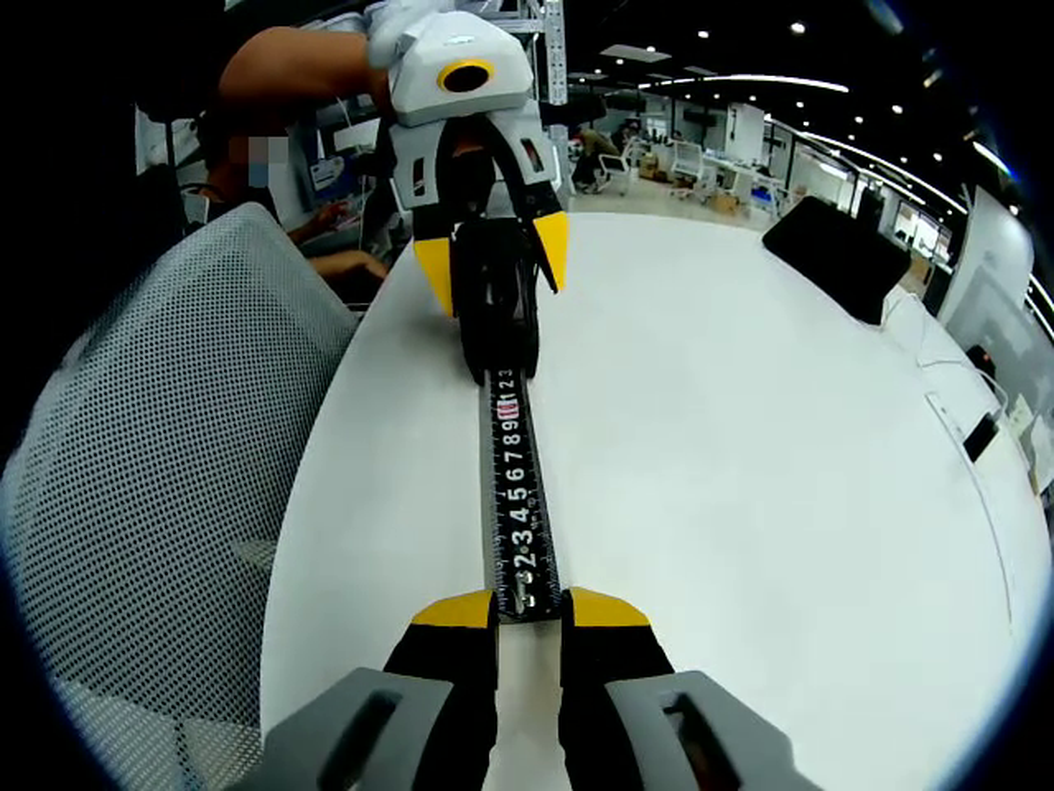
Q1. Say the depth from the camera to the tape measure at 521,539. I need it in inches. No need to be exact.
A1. 5

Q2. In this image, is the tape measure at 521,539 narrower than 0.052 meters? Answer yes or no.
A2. Yes

